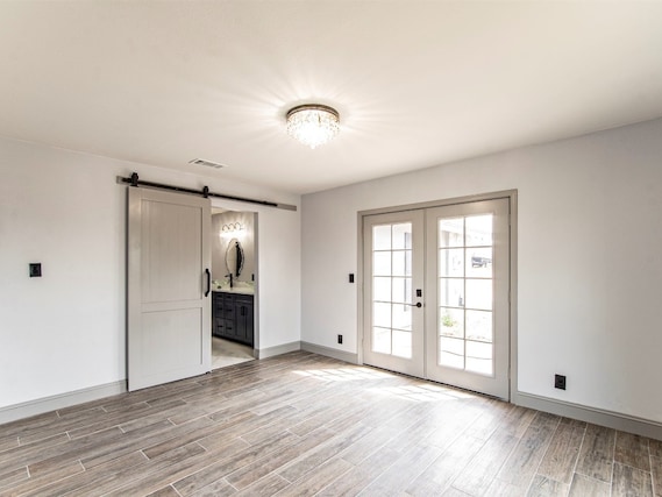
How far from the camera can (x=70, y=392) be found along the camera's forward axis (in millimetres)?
3304

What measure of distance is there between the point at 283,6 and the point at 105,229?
3123mm

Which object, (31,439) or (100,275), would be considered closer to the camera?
(31,439)

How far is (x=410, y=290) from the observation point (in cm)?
419

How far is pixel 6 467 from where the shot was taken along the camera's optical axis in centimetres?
235

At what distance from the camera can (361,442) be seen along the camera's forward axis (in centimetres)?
263

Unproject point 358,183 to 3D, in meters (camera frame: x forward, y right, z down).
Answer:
(4.72, 0.39, -0.91)

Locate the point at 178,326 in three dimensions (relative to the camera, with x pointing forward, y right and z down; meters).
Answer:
(4.08, -1.83, 0.94)

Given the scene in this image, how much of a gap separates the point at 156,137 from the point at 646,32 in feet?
11.3

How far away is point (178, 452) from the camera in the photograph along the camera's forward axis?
251 cm

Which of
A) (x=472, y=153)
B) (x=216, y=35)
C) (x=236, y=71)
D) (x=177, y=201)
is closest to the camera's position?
(x=216, y=35)

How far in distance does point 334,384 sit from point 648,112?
3.75 m

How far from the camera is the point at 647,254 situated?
8.73 ft

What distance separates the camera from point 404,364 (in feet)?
13.8

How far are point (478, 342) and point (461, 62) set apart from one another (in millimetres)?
2796

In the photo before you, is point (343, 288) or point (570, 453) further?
point (343, 288)

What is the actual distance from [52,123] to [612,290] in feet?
15.7

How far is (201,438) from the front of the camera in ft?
8.88

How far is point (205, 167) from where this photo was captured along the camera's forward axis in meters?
4.01

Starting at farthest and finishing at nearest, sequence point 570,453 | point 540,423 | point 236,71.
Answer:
point 540,423, point 570,453, point 236,71

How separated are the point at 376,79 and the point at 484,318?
2.67m

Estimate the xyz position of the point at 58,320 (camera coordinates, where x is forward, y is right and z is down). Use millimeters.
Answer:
(3266, -2607, 691)

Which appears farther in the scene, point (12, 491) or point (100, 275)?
point (100, 275)
